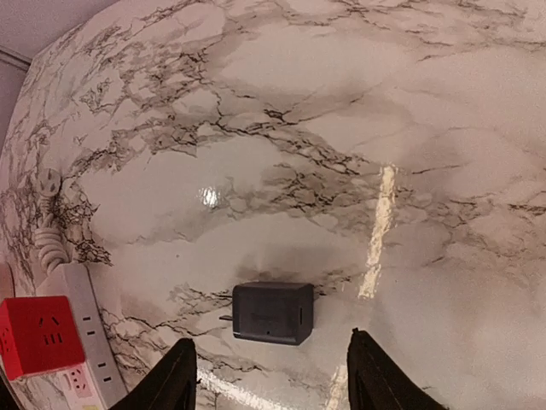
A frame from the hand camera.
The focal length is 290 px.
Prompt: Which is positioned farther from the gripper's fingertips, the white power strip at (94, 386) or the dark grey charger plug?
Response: white power strip

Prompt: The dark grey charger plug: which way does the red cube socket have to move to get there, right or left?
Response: right

